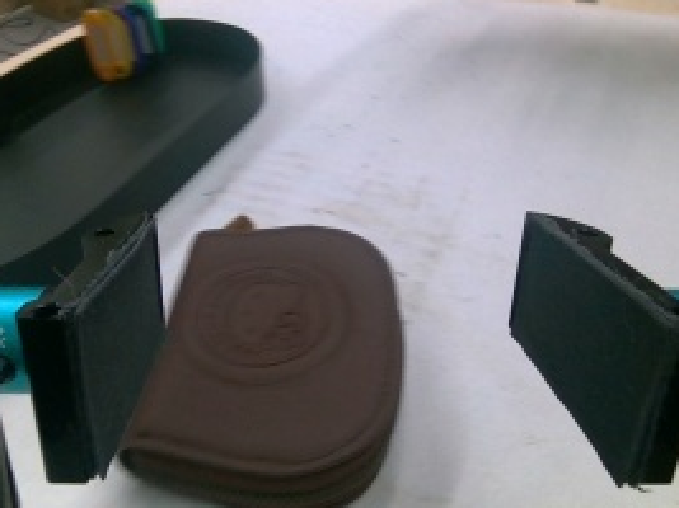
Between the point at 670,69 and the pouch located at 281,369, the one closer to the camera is the pouch located at 281,369.
